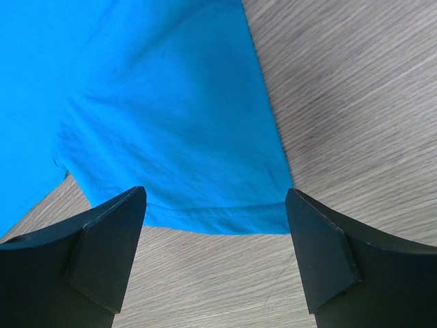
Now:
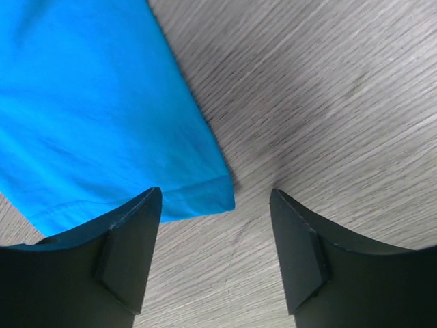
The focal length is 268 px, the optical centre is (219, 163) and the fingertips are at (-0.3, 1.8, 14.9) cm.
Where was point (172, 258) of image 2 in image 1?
[220, 268]
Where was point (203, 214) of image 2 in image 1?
[264, 233]
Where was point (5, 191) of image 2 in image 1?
[84, 186]
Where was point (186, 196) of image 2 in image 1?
[252, 214]
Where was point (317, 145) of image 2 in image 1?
[384, 186]
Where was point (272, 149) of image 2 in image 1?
[340, 184]
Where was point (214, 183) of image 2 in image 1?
[281, 207]
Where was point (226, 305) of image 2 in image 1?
[263, 320]
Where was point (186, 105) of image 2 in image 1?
[267, 135]
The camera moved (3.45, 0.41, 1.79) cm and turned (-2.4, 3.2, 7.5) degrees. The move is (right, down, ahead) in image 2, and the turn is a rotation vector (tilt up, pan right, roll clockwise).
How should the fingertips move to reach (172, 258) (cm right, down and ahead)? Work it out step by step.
Match in image 1: (220, 268)
Lens distortion: small
Corrected for the turn = (220, 268) rotated by (2.4, -3.2, -7.5) degrees = (218, 255)
Disparity in x = 218 − 172 = 46 px
Pixels from centre = 218 − 219 = -1 px
Depth = (focal length × move right − pixels from centre × move ahead) / disparity = (268 × 3.45 − (-1) × 1.79) / 46 = (924.6 − (-1.79)) / 46 = 926.39 / 46 = 20.1 cm
Right of the camera = (x − centre x) × depth / focal length = (172 − 219) × 20.1 / 268 = -3.5 cm
Down from the camera = (y − centre y) × depth / focal length = (258 − 163) × 20.1 / 268 = 7.1 cm
Offset = (right, down, depth) − fingertips = (-3.5, 7.1, 20.1) − (-0.3, 1.8, 14.9) = (-3.2, 5.3, 5.2) cm
If I closed now, would that point be between the fingertips? no
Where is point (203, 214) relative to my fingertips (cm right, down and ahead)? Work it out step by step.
Match in image 1: (264, 233)
Lens distortion: small
Corrected for the turn = (264, 233) rotated by (2.4, -3.2, -7.5) degrees = (256, 215)
Disparity in x = 256 − 203 = 53 px
Pixels from centre = 256 − 219 = 37 px
Depth = (focal length × move right − pixels from centre × move ahead) / disparity = (268 × 3.45 − 37 × 1.79) / 53 = (924.6 − 66.23) / 53 = 858.37 / 53 = 16.2 cm
Right of the camera = (x − centre x) × depth / focal length = (203 − 219) × 16.2 / 268 = -1.0 cm
Down from the camera = (y − centre y) × depth / focal length = (214 − 163) × 16.2 / 268 = 3.1 cm
Offset = (right, down, depth) − fingertips = (-1.0, 3.1, 16.2) − (-0.3, 1.8, 14.9) = (-0.7, 1.3, 1.3) cm
If I closed now, would that point be between the fingertips? no
